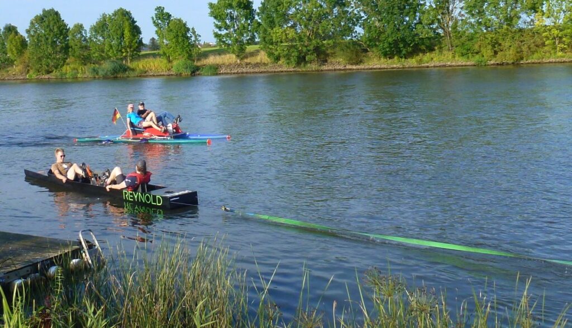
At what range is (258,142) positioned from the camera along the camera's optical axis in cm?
2427

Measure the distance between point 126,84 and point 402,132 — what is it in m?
45.3

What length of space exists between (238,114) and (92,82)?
138 feet

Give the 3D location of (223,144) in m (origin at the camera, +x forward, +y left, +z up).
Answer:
(24.11, 2.51, 0.78)

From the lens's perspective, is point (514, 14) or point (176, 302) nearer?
point (176, 302)

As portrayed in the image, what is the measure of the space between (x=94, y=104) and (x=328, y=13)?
38933mm

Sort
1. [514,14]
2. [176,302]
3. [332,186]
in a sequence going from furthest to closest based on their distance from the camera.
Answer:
[514,14], [332,186], [176,302]

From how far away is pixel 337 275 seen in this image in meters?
10.2

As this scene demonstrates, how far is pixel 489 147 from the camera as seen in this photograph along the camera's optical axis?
2070 cm

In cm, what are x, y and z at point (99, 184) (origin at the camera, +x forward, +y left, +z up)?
(1614, 500, -55)

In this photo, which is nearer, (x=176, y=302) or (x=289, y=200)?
(x=176, y=302)

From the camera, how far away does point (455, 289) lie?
31.1ft

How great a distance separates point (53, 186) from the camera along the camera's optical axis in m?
17.7

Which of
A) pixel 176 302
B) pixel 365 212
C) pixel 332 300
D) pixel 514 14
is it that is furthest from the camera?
pixel 514 14

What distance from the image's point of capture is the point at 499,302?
8969mm

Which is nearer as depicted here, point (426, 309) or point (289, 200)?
point (426, 309)

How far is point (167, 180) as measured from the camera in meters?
18.3

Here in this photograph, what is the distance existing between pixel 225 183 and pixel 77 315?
10822 millimetres

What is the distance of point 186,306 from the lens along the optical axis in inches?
266

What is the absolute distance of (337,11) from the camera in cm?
7431

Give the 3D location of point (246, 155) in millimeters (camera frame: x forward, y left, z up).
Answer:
(21625, 1432, 300)

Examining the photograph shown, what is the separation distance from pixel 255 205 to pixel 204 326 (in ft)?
27.8

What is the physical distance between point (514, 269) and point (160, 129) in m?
17.2
